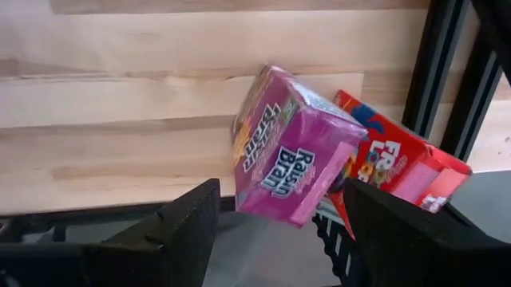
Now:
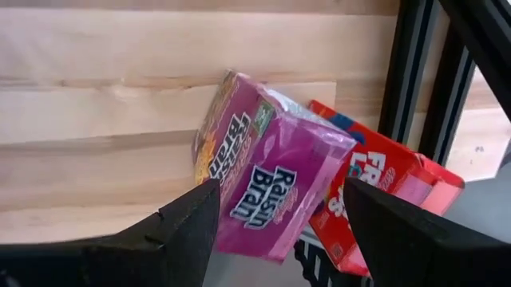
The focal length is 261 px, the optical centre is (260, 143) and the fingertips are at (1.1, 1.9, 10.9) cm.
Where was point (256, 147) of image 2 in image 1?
[283, 132]
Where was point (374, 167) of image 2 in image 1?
[390, 154]
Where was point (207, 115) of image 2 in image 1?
[245, 102]
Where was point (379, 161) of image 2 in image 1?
[395, 149]
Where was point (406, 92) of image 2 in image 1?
[431, 84]
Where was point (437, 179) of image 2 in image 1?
[443, 167]
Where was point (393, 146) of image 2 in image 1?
[407, 136]
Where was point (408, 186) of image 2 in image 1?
[417, 171]
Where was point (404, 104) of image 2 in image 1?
[428, 97]
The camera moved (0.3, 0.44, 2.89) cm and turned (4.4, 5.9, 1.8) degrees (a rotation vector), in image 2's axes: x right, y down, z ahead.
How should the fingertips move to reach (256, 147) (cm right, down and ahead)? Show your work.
In image 1: (283, 132)
Lens distortion: small
Without the rotation = (283, 132) rotated by (-4.4, -5.9, -1.8) degrees = (256, 152)
Shift in y = 152 - 147 = 5 px, too small to triangulate
Estimated depth ≈ 10.6 cm
Right of the camera = (x - centre x) * depth / focal length = (256 - 260) * 10.6 / 261 = -0.2 cm
Down from the camera = (y - centre y) * depth / focal length = (147 - 143) * 10.6 / 261 = 0.2 cm
Offset = (right, down, depth) - fingertips = (-0.2, 0.2, 10.6) - (1.1, 1.9, 10.9) = (-1.3, -1.7, -0.3) cm
If I closed now, would that point be between the fingertips? maybe
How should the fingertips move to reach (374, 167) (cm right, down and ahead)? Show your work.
In image 1: (390, 154)
Lens distortion: small
Without the rotation = (390, 154) rotated by (-4.4, -5.9, -1.8) degrees = (359, 170)
Shift in x = 359 - 374 = -15 px
Pixels from centre = 359 - 260 = 99 px
Depth = (focal length * move right - pixels from centre * move ahead) / shift = (261 * 0.3 - 99 * 2.89) / (-15) = (78.3 - 286.11) / (-15) = -207.81 / (-15) = 13.9 cm
Right of the camera = (x - centre x) * depth / focal length = (374 - 260) * 13.9 / 261 = 6.1 cm
Down from the camera = (y - centre y) * depth / focal length = (167 - 143) * 13.9 / 261 = 1.3 cm
Offset = (right, down, depth) - fingertips = (6.1, 1.3, 13.9) - (1.1, 1.9, 10.9) = (5.0, -0.6, 3.0) cm
If I closed now, would that point be between the fingertips? no
